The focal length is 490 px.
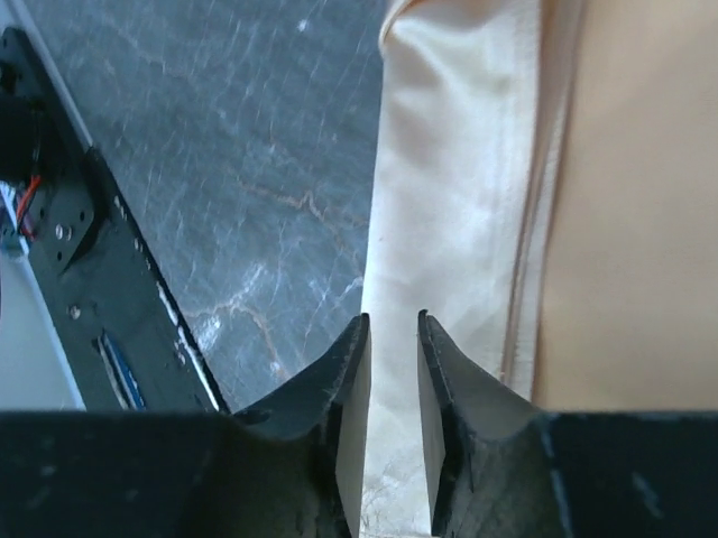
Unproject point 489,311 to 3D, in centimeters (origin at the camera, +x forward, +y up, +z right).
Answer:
(13.9, -1.2, 3.8)

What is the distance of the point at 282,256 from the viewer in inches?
9.31

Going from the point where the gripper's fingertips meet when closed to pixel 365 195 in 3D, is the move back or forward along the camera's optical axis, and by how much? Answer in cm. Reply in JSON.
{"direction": "forward", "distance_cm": 5.8}

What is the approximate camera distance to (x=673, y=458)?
0.101ft

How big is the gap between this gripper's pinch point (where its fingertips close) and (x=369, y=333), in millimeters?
16

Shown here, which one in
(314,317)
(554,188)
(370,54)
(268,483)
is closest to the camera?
(268,483)

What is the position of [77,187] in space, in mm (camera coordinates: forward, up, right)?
(331, 53, -182)

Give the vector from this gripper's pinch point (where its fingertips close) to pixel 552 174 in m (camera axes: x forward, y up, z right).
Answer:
(0.008, 0.049, 0.054)

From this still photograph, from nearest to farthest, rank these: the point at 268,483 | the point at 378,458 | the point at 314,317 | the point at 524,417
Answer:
1. the point at 268,483
2. the point at 524,417
3. the point at 378,458
4. the point at 314,317

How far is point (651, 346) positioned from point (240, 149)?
20.5 centimetres

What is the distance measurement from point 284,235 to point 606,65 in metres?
0.152

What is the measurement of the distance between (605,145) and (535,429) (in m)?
0.144

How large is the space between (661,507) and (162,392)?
0.302 meters

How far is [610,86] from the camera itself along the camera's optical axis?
0.489 ft

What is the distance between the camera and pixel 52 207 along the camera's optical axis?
35.2 centimetres

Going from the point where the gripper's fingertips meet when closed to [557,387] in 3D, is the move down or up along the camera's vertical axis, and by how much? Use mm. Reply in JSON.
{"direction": "down", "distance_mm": 23}

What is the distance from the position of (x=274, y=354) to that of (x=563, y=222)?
14.8 centimetres

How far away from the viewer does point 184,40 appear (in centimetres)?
28.0

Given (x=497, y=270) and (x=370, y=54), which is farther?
(x=370, y=54)

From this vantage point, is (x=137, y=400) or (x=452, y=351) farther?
(x=137, y=400)

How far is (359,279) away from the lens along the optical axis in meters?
0.209

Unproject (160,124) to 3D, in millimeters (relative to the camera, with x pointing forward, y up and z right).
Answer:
(294, 85, -115)

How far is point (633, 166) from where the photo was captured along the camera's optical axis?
0.145 meters

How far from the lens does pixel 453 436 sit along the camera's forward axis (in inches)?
2.35

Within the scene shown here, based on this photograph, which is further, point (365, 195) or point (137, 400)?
point (137, 400)

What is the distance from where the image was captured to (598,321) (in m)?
0.151

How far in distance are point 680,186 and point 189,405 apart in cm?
26.0
